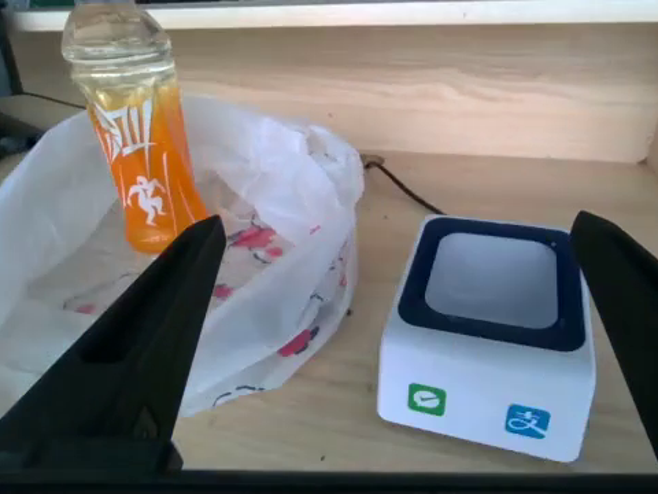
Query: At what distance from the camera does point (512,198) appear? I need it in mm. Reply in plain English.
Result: The range from the camera to point (512,198) is 442 mm.
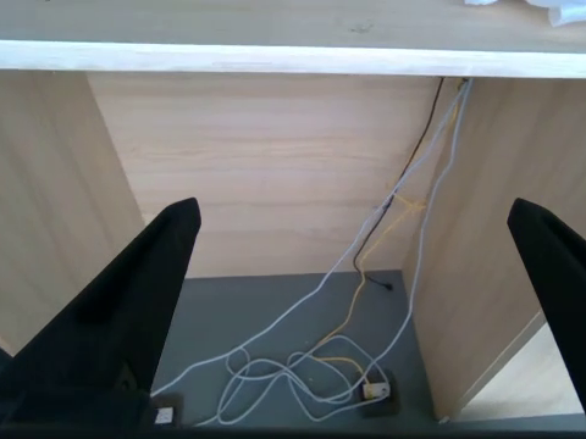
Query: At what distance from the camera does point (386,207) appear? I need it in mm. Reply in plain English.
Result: The range from the camera to point (386,207) is 1027 mm.
